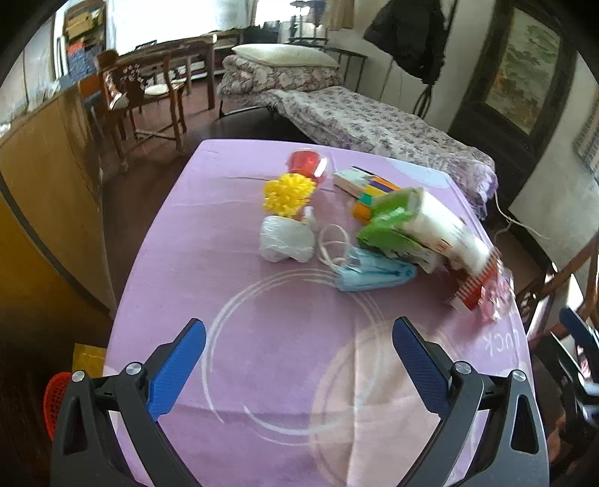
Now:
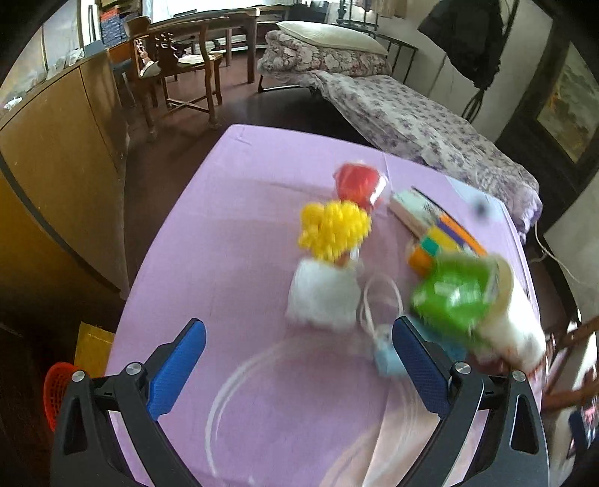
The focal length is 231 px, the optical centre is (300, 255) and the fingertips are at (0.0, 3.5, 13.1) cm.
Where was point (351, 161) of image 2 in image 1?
[298, 150]
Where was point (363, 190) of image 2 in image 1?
[308, 167]
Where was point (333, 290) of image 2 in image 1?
[292, 232]
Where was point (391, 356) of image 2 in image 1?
[346, 274]
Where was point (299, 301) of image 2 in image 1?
[266, 239]
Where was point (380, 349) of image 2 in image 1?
[338, 272]
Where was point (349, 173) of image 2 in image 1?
[296, 158]
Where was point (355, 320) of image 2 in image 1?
[313, 253]
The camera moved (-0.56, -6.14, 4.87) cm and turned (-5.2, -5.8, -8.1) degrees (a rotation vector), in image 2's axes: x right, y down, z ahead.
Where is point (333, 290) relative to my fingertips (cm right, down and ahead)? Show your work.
Same point in image 1: (292, 232)
Lens distortion: small
Without the rotation = (292, 232) rotated by (5.2, 5.8, 8.1) degrees = (320, 211)
Parallax in y = 211 - 290 = -79 px
Pixels from centre = 211 - 255 = -44 px
Depth = (focal length * move down - pixels from centre * move ahead) / parallax = (231 * (-6.14) - (-44) * 4.87) / (-79) = (-1418.34 - (-214.28)) / (-79) = -1204.06 / (-79) = 15.2 cm
Right of the camera = (x - centre x) * depth / focal length = (333 - 300) * 15.2 / 231 = 2.2 cm
Down from the camera = (y - centre y) * depth / focal length = (290 - 255) * 15.2 / 231 = 2.3 cm
Offset = (right, down, depth) - fingertips = (2.2, 2.3, 15.2) - (0.0, 3.5, 13.1) = (2.2, -1.2, 2.1) cm
Between the fingers? no
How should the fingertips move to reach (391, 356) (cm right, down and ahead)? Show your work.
Same point in image 1: (346, 274)
Lens distortion: too large to triangulate
Depth: about 13.7 cm
Right of the camera: about 6.2 cm
Down from the camera: about 6.9 cm
Offset = (right, down, depth) - fingertips = (6.2, 6.9, 13.7) - (0.0, 3.5, 13.1) = (6.2, 3.4, 0.6) cm
Between the fingers? no
